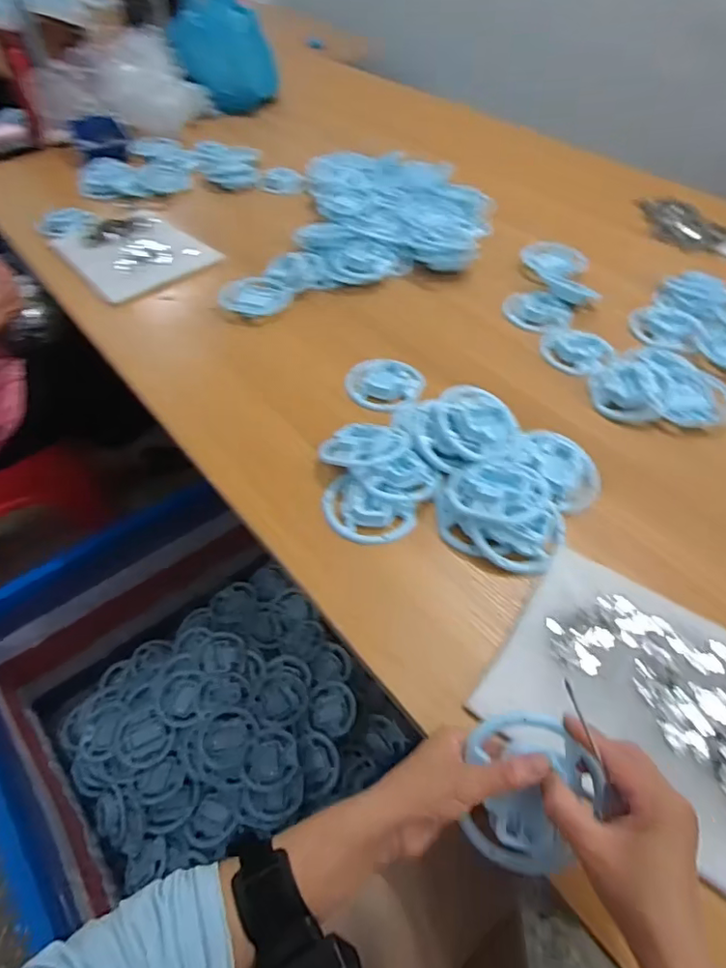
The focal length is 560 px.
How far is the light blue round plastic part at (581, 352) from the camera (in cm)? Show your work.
Endpoints: (540, 340), (612, 358)
Actual size: about 10.7 cm
Size in pixels = sqrt((612 - 540)^2 + (358 - 340)^2) = 74 px
Depth = focal length * actual size / size in pixels = 560 * 10.7 / 74 = 81.0 cm
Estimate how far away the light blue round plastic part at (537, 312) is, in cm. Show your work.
Endpoints: (505, 318), (571, 309)
Actual size: about 10.5 cm
Size in pixels = sqrt((571 - 505)^2 + (318 - 309)^2) = 67 px
Depth = focal length * actual size / size in pixels = 560 * 10.5 / 67 = 87.8 cm
